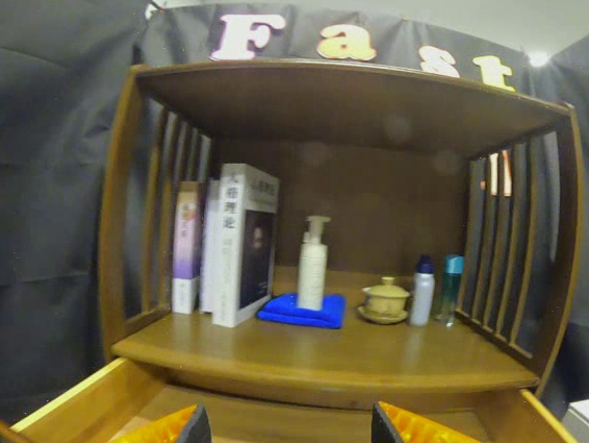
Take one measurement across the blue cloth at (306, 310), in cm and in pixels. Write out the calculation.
True size ≈ 14.1 cm
Edge pixels: (259, 309), (344, 311)
Size in the image = sqrt((344 - 259)^2 + (311 - 309)^2) = 85 px
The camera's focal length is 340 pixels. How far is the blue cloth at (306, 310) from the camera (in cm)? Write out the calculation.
Depth = focal length * true size / size in the image = 340 * 14.1 / 85 = 56.4 cm
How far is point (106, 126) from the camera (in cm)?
94.4
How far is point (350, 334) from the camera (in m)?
0.505
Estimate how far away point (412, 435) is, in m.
0.111
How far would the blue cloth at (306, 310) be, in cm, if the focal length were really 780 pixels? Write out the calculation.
Depth = focal length * true size / size in the image = 780 * 14.1 / 85 = 129.4 cm
